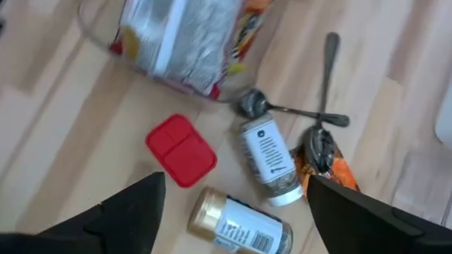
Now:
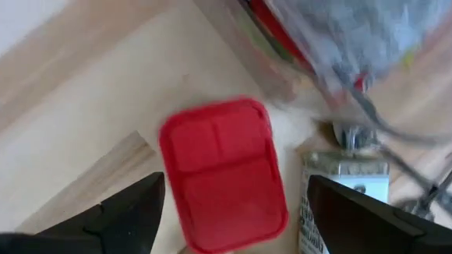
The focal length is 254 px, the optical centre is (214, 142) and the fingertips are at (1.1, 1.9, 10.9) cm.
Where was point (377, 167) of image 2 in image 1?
[266, 118]
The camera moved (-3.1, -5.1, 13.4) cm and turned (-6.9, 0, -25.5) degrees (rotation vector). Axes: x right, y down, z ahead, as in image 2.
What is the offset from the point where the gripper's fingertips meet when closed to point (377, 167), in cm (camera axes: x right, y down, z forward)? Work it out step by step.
Match in image 1: (266, 118)
Lens distortion: small
With the camera's turn undone = (266, 118) rotated by (6.9, 0, 25.5) degrees = (279, 113)
Shift in x = 279 - 377 = -98 px
Pixels from centre = 279 - 214 = 65 px
Depth = (focal length × move right - pixels from centre × move ahead) / shift = (254 × (-3.1) - 65 × 13.4) / (-98) = (-787.4 - 871) / (-98) = -1658.4 / (-98) = 16.9 cm
Right of the camera ≈ 11.0 cm
Down from the camera ≈ 1.7 cm
Offset = (right, down, depth) - fingertips = (11.0, 1.7, 16.9) - (1.1, 1.9, 10.9) = (9.9, -0.2, 6.0) cm
Between the fingers? no
